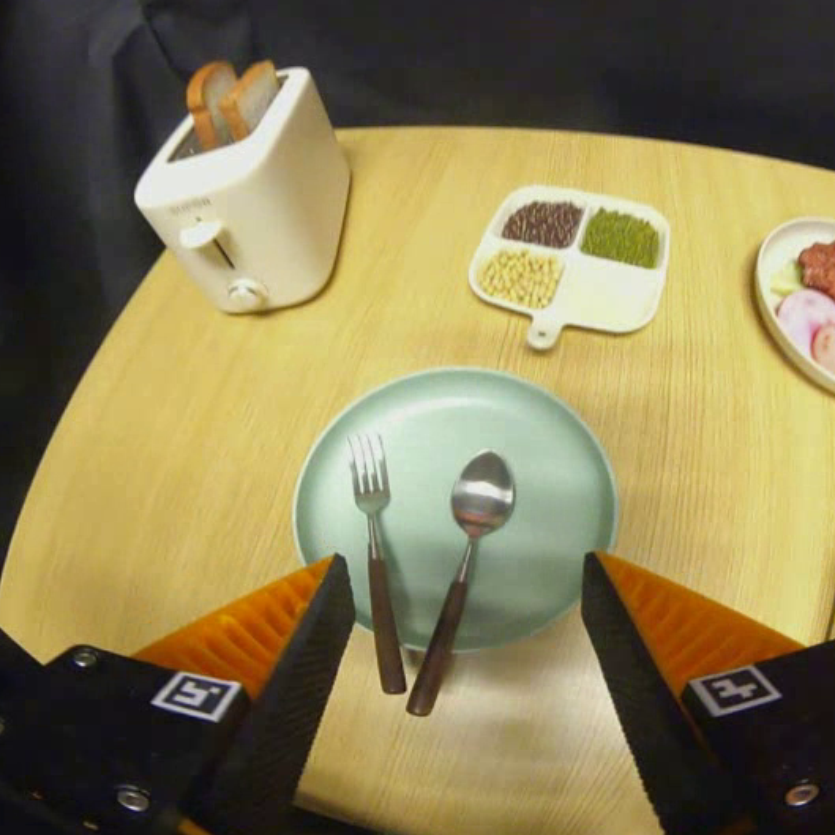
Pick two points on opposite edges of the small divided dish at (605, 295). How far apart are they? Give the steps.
True size ≈ 17.1 cm
Opposite edges: (475, 253), (662, 290)
Apparent size = √((662 − 475)² + (290 − 253)²) = 191 px
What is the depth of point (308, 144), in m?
0.404
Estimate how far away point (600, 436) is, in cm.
35.6
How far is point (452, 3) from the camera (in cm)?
52.1
